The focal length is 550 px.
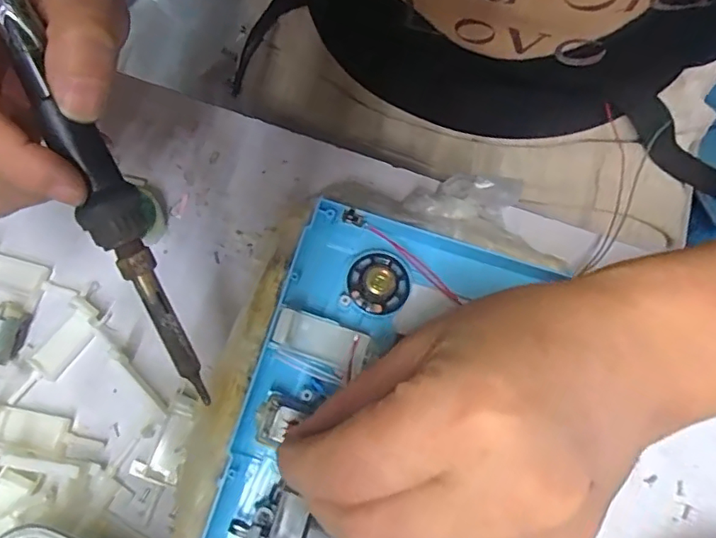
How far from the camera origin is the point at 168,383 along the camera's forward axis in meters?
0.269

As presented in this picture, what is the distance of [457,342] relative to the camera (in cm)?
16.9

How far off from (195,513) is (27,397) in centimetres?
10.7

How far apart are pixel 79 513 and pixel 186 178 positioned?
0.173 meters

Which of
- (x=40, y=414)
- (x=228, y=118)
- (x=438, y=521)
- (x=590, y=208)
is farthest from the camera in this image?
(x=590, y=208)

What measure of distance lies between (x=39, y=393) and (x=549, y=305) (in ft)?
0.771

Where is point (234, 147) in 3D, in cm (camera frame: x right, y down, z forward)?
(-7.2, -7.1, 30.6)

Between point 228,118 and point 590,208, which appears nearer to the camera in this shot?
point 228,118

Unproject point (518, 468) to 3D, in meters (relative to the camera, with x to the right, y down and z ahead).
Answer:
(0.038, 0.048, 0.146)

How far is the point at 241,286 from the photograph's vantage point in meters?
0.286

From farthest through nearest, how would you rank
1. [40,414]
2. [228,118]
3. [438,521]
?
[228,118] → [40,414] → [438,521]

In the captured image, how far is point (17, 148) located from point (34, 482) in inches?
6.68

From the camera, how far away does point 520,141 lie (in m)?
0.377

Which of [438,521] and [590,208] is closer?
[438,521]

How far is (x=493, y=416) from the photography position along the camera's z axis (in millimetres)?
146

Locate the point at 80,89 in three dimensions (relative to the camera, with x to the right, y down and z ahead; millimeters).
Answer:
(-89, -58, 160)

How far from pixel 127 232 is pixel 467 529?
135 mm

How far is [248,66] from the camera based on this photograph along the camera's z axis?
45.3 centimetres

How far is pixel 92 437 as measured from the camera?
10.13 inches

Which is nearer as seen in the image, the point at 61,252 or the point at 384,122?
the point at 61,252

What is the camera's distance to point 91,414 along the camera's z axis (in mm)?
260

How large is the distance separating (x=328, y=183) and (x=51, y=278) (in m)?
0.159

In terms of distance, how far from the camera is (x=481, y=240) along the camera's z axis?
0.888ft
